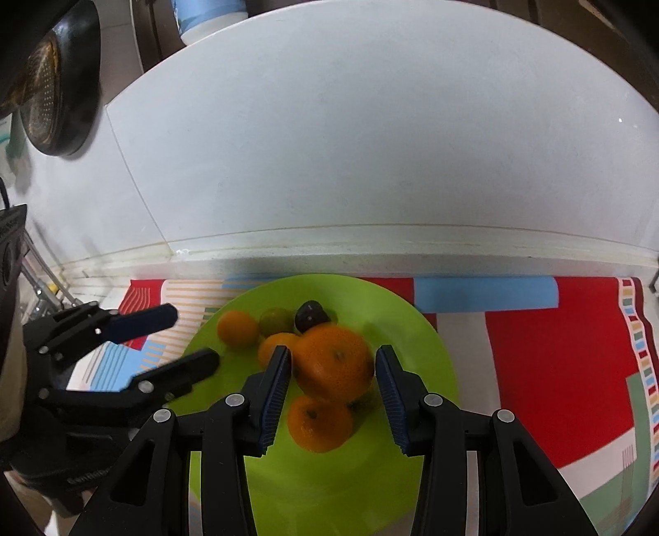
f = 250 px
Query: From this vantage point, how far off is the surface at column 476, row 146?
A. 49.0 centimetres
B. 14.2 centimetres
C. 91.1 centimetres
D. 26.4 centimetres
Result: B.
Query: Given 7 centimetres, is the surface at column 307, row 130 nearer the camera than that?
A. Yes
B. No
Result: B.
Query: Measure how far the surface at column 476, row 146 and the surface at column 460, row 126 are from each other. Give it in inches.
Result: 0.8 inches
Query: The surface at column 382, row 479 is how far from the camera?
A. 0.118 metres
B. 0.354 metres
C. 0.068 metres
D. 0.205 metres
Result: A.
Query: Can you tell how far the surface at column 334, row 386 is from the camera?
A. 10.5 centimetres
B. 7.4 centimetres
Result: A.
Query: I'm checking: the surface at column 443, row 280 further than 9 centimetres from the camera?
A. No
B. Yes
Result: B.
